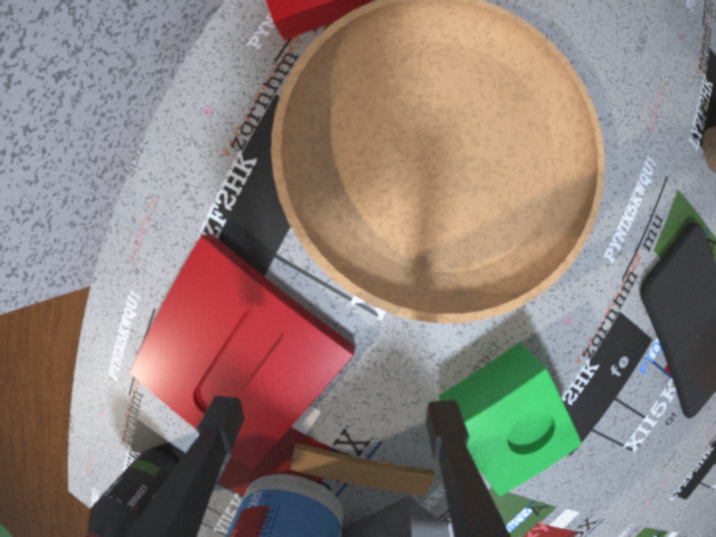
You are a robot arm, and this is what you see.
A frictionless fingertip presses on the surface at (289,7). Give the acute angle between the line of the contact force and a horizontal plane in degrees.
90
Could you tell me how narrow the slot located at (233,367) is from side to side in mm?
23
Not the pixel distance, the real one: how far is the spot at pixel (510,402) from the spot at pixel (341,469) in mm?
108
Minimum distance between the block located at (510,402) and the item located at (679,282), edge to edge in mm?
81
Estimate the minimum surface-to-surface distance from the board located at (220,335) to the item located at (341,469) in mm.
11
